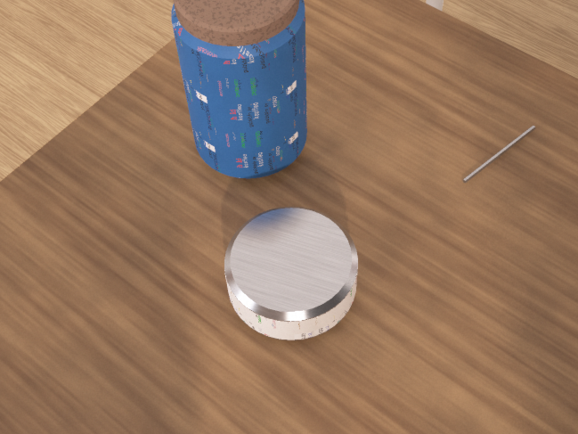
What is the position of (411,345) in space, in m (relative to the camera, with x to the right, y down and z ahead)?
(0.077, 0.081, 0.529)

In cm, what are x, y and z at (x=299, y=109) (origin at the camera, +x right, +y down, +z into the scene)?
(0.7, -7.3, 57.3)

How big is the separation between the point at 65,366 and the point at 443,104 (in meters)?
0.34

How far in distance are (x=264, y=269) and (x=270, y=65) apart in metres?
0.13

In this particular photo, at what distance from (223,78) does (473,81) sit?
0.23 m

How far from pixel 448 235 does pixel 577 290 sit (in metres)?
0.09

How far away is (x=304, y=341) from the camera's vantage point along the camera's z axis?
53.3cm

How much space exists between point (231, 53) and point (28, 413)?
0.827 feet

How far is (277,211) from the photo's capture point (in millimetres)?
547

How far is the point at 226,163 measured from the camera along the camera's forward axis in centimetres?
59.0

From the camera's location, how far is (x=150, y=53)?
155.5 cm

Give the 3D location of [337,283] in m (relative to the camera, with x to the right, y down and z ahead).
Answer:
(0.030, 0.041, 0.516)

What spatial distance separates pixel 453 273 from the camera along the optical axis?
55.8 centimetres

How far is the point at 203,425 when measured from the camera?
0.50 meters

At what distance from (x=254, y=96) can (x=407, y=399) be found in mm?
211

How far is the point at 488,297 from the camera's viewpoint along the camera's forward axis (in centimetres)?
54.7

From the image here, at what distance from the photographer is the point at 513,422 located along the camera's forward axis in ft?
1.64

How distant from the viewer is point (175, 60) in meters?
0.68
